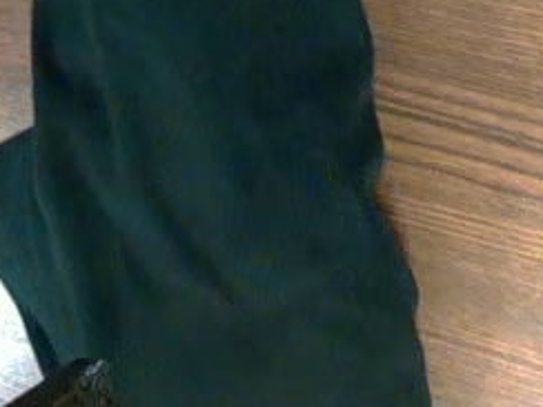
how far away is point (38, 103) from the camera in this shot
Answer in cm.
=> around 30.2 cm
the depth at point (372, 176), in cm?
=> around 29.0 cm
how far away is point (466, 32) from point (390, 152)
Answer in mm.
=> around 59 mm
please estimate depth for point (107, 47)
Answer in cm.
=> around 27.7 cm
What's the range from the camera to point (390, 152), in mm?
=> around 302 mm
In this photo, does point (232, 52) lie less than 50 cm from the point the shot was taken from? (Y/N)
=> Y
